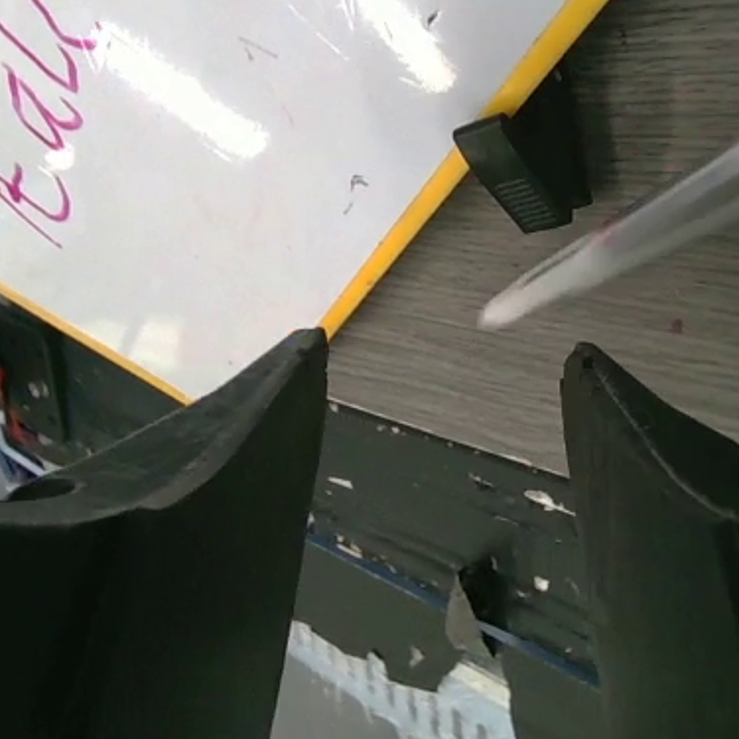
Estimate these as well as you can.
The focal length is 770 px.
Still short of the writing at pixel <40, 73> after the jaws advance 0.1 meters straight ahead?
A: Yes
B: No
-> B
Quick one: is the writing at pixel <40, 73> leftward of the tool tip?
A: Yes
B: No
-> A
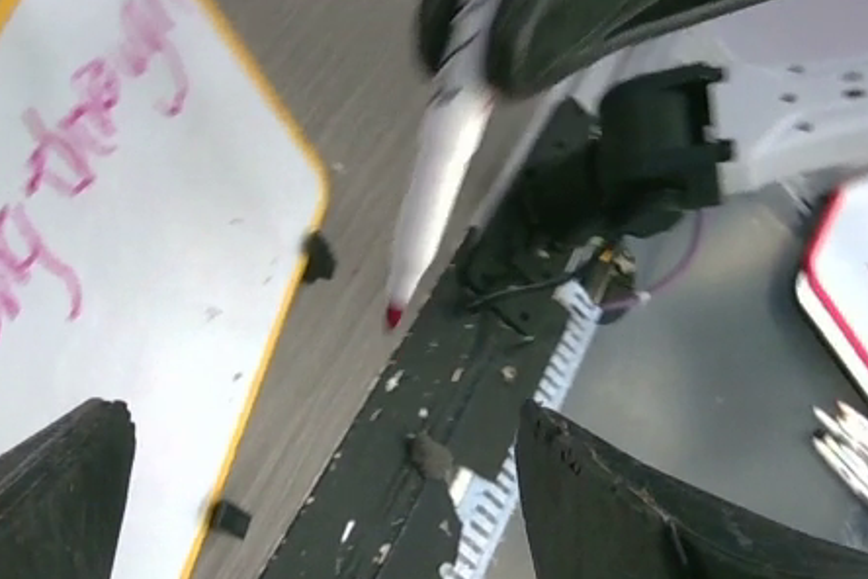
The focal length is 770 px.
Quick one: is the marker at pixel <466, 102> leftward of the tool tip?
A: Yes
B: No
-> B
